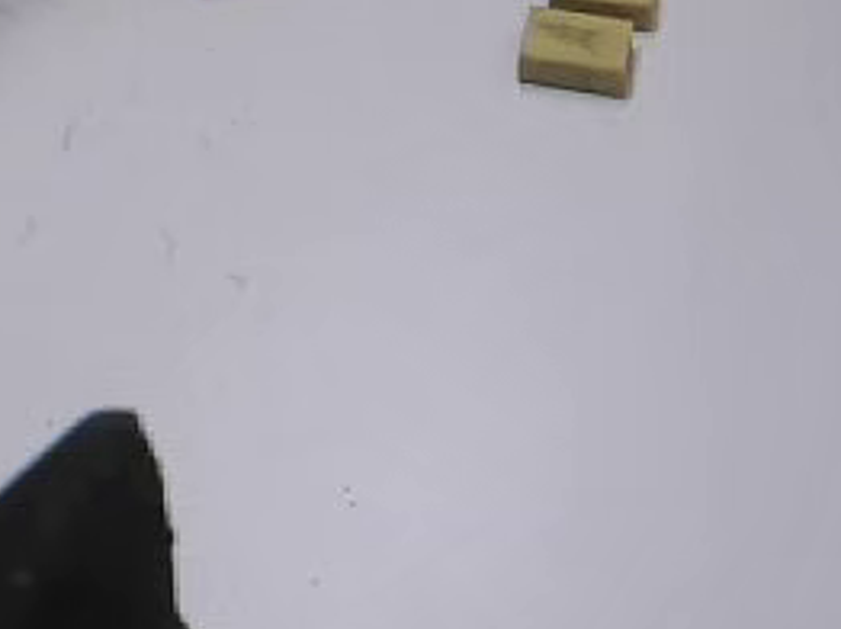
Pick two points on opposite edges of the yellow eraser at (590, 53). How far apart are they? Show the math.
Physical span ≈ 3.1 cm
Edges: (525, 43), (633, 61)
Span in pixels = √((633 − 525)² + (61 − 43)²) = 109 px
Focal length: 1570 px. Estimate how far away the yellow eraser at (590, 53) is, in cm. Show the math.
Distance = focal length × physical span / span in pixels = 1570 × 3.1 / 109 = 44.7 cm
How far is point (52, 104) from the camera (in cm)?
43.9
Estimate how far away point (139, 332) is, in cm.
39.4
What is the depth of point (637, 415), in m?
0.38
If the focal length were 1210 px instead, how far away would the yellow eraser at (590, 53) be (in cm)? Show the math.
Distance = focal length × physical span / span in pixels = 1210 × 3.1 / 109 = 34.4 cm
